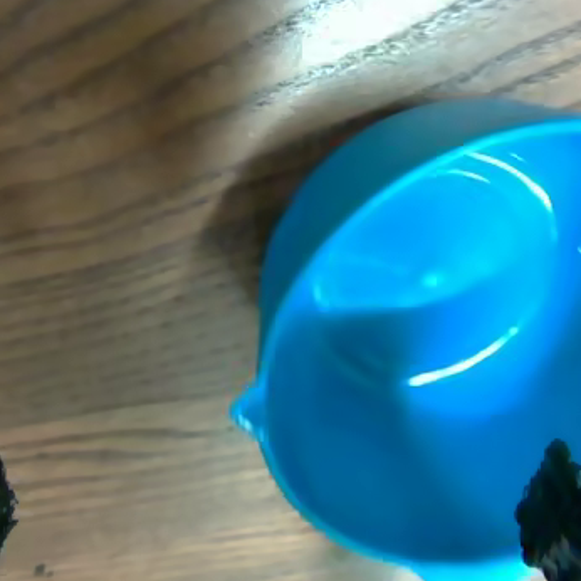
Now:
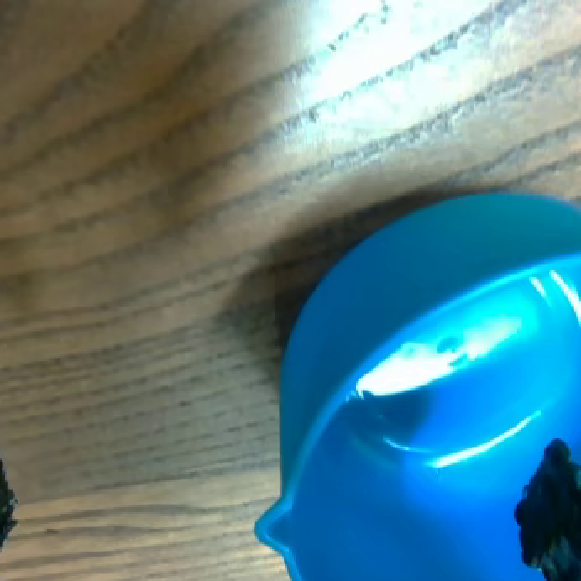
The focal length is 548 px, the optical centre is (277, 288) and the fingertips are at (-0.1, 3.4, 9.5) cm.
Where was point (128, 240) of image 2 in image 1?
[110, 155]
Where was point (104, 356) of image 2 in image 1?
[88, 275]
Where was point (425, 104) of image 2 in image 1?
[400, 14]
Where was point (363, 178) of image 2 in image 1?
[340, 90]
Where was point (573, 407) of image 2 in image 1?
[548, 322]
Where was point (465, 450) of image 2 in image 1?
[444, 369]
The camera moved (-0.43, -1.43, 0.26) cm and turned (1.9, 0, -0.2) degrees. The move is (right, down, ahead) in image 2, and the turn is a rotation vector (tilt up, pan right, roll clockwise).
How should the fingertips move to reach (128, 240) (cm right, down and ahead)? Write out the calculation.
In image 1: (110, 155)
Lens distortion: small
With the camera's turn undone = (110, 155) rotated by (-1.9, 0, 0.2) degrees = (112, 174)
Parallax in y = 174 − 240 = -66 px
Pixels from centre = 174 − 288 = -114 px
Depth = (focal length × move down − pixels from centre × move ahead) / parallax = (548 × (-1.43) − (-114) × 0.26) / (-66) = (-783.64 − (-29.64)) / (-66) = -754 / (-66) = 11.4 cm
Right of the camera = (x − centre x) × depth / focal length = (128 − 277) × 11.4 / 548 = -3.1 cm
Down from the camera = (y − centre y) × depth / focal length = (240 − 288) × 11.4 / 548 = -1.0 cm
From the fingertips = (right, down, depth) − fingertips = (-3.1, -1.0, 11.4) − (-0.1, 3.4, 9.5) = (-3.0, -4.4, 1.9) cm
Between the fingers? no
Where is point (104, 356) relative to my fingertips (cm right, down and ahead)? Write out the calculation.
In image 1: (88, 275)
Lens distortion: small
With the camera's turn undone = (88, 275) rotated by (-1.9, 0, 0.2) degrees = (88, 293)
Parallax in y = 293 − 356 = -63 px
Pixels from centre = 293 − 288 = 5 px
Depth = (focal length × move down − pixels from centre × move ahead) / parallax = (548 × (-1.43) − 5 × 0.26) / (-63) = (-783.64 − 1.3) / (-63) = -784.94 / (-63) = 12.5 cm
Right of the camera = (x − centre x) × depth / focal length = (104 − 277) × 12.5 / 548 = -3.9 cm
Down from the camera = (y − centre y) × depth / focal length = (356 − 288) × 12.5 / 548 = 1.6 cm
From the fingertips = (right, down, depth) − fingertips = (-3.9, 1.6, 12.5) − (-0.1, 3.4, 9.5) = (-3.8, -1.8, 3.0) cm
Between the fingers? no
